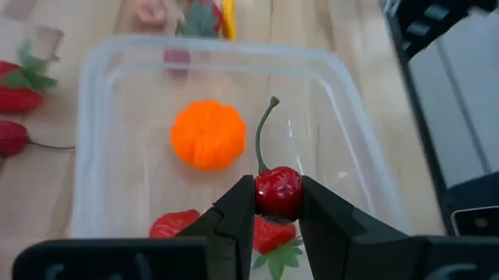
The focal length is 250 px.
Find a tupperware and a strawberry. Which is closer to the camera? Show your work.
Tupperware: pixel (137, 185), depth ≈ 17.5 cm
Strawberry: pixel (174, 222), depth ≈ 14.6 cm
Compare the depths: 14.6 < 17.5
Closer to the camera: strawberry
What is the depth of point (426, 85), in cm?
32.9
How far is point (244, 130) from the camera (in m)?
0.175
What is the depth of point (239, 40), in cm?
25.8
